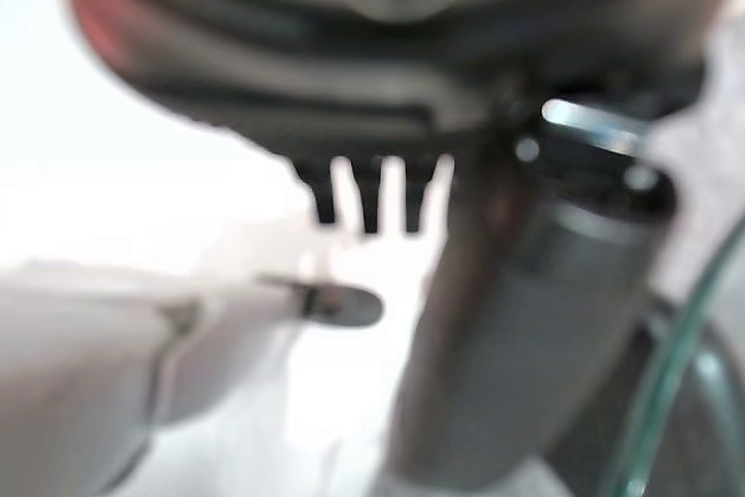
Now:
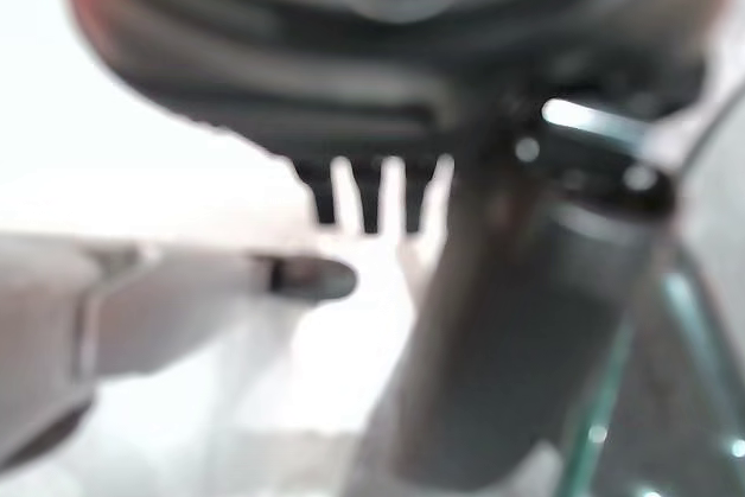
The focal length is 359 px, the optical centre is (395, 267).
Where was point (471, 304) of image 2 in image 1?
on the gripper
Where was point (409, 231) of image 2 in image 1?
on the gripper
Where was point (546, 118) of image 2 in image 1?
on the gripper
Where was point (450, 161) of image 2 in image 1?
on the gripper
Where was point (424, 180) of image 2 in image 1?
on the gripper
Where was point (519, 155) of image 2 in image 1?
on the gripper
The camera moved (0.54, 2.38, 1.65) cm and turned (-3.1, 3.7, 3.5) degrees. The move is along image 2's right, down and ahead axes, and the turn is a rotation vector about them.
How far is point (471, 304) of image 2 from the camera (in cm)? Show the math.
In image 1: it moves with the camera, so can't triangulate
Depth ≈ 6.1 cm
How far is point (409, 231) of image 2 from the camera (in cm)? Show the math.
In image 1: it moves with the camera, so can't triangulate
Depth ≈ 16.9 cm
